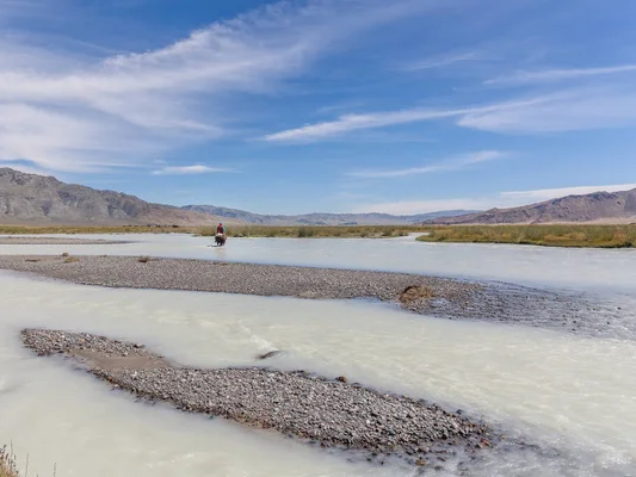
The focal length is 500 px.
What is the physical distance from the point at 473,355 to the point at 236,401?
5.04m

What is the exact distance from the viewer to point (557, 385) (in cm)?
833

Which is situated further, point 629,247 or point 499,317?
point 629,247

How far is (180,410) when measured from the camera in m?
7.30

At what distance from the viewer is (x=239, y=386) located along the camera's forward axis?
26.5 feet

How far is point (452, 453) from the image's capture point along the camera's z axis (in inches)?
237

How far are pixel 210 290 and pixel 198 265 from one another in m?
8.73

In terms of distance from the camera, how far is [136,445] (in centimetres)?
624

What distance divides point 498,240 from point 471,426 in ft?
153

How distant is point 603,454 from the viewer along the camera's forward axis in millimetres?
6019

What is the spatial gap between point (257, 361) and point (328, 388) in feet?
7.14

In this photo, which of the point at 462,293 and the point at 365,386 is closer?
the point at 365,386

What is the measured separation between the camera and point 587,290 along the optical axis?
18.4 meters

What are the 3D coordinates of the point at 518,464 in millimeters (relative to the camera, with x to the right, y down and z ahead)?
(2308, 2606, 5778)

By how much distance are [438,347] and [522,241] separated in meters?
41.2

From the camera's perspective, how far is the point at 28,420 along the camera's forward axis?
22.7 ft

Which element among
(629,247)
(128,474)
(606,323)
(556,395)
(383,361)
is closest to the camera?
(128,474)

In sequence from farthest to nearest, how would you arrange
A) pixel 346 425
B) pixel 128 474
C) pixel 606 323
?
1. pixel 606 323
2. pixel 346 425
3. pixel 128 474

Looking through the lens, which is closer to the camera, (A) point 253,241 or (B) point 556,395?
(B) point 556,395

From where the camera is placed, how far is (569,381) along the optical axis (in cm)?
856

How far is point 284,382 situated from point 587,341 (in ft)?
23.3

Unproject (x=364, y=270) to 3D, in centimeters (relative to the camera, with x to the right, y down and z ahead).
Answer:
(236, 162, 2551)

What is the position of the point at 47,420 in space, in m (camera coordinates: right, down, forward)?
(-3.73, 2.51, 6.92)
